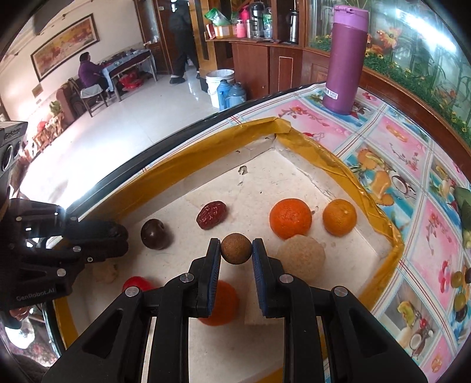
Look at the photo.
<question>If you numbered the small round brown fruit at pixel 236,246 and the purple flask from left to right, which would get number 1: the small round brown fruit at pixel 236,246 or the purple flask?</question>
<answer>The small round brown fruit.</answer>
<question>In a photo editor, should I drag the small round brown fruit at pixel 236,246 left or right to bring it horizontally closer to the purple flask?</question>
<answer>Right.</answer>
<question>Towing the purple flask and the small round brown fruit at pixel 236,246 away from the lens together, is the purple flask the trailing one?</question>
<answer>No.</answer>
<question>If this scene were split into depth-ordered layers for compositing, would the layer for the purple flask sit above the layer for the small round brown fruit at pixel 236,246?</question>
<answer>No.</answer>
